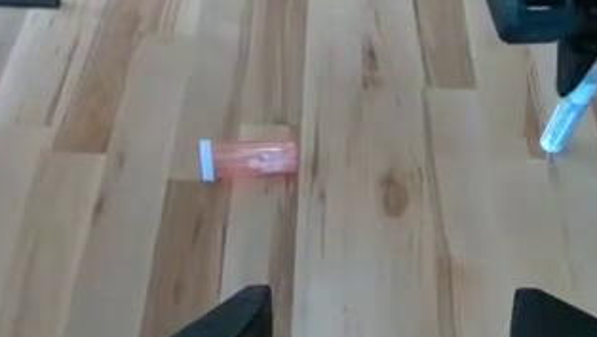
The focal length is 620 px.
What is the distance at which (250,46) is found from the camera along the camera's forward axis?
49.8 centimetres

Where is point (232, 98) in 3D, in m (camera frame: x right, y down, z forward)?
(-0.047, -0.051, 0.466)

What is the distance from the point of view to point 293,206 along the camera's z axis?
1.350ft

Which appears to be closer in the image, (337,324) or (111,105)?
(337,324)

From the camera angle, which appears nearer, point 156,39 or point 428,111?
point 428,111

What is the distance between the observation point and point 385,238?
0.40 meters

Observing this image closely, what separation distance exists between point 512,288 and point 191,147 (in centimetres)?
23.7

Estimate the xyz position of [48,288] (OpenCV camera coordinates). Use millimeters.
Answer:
(-150, 73, 379)

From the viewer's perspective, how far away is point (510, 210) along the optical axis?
409mm

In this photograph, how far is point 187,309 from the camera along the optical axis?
14.59 inches

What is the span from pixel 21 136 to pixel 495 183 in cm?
33.2

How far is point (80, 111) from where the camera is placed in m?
0.46

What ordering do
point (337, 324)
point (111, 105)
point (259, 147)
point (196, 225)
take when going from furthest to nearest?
point (111, 105)
point (259, 147)
point (196, 225)
point (337, 324)

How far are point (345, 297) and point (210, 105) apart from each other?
0.588ft

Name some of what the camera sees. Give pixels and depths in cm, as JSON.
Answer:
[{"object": "fallen pink bottle", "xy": [250, 158], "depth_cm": 42.9}]

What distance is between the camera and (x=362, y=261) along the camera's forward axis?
1.273 ft

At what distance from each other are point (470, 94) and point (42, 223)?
0.32 m

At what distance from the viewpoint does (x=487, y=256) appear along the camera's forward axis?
389mm
